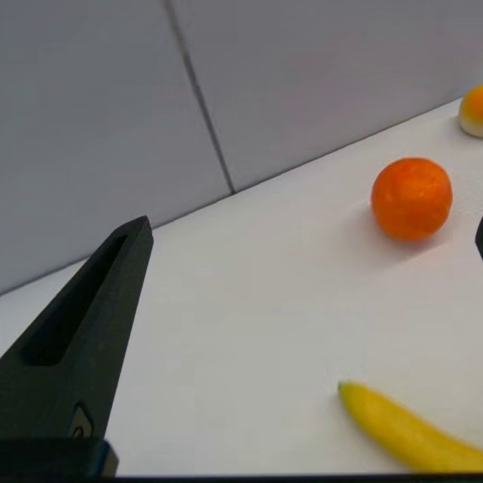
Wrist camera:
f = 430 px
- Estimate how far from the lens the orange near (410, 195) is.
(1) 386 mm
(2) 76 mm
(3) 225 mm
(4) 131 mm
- 1
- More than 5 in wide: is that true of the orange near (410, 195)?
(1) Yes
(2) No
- 2
